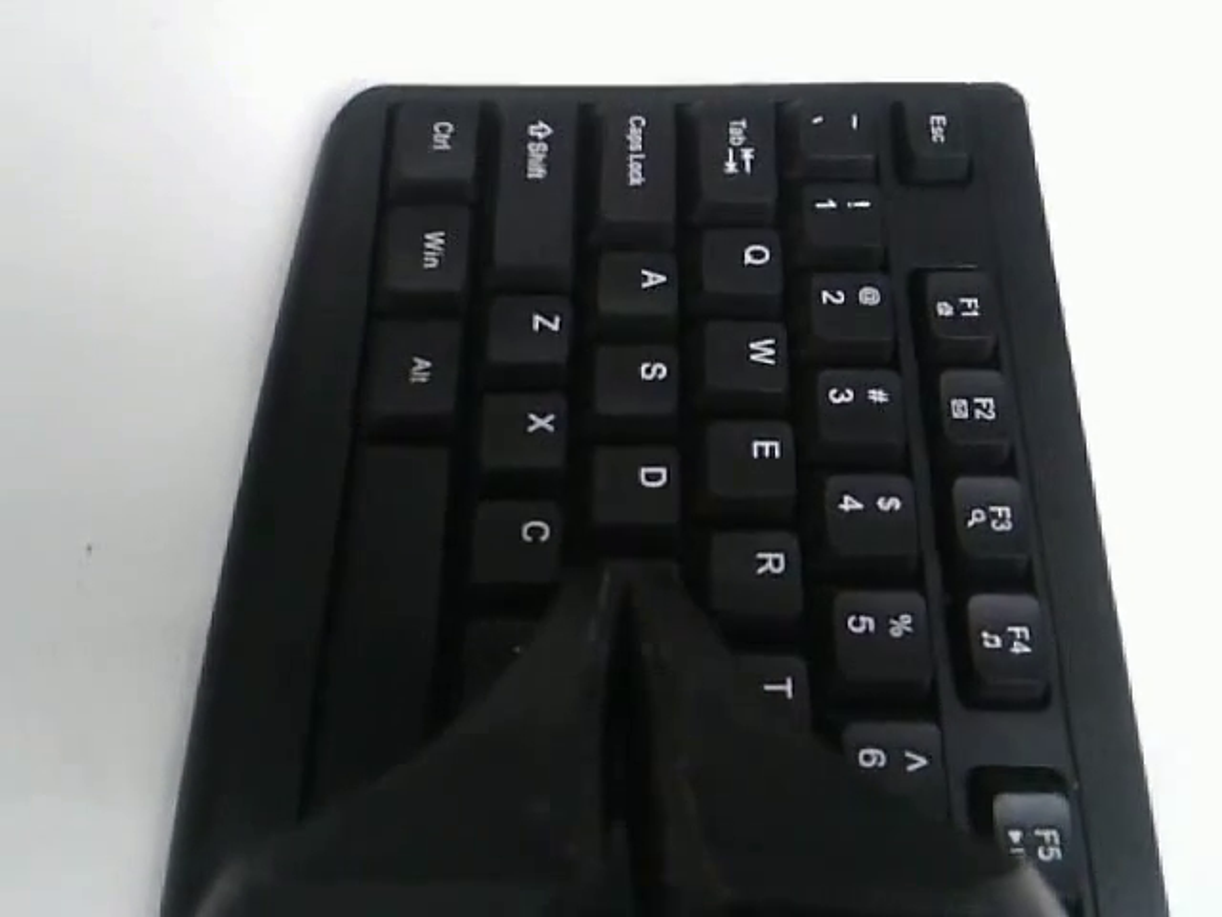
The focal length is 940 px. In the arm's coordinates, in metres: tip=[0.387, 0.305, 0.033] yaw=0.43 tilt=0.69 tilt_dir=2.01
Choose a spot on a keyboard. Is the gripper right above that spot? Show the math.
Keyboard: pixel (722, 333)
Where the gripper would land: (618, 693)
Error right in the image: about 0.017 m
Error up in the image: about 0.061 m
Image right, in the arm's axes = (cos(yaw), sin(yaw)) = (cos(0.43), sin(0.43)) = (0.909, 0.417)
Image up, in the arm's axes = (-sin(yaw), cos(yaw)) = (-0.417, 0.909)
Move = error right * image right + error up * image up = 0.017 * (0.909, 0.417) + 0.061 * (-0.417, 0.909) = (-0.010, 0.063) m
New position = tip + move = (0.387, 0.305) + (-0.010, 0.063) = (0.377, 0.368) m
Length of the move = sqrt((-0.010)^2 + 0.063^2) = 0.064 m
Lined up (within 0.02 m)? 0.064 >= 0.02, so no
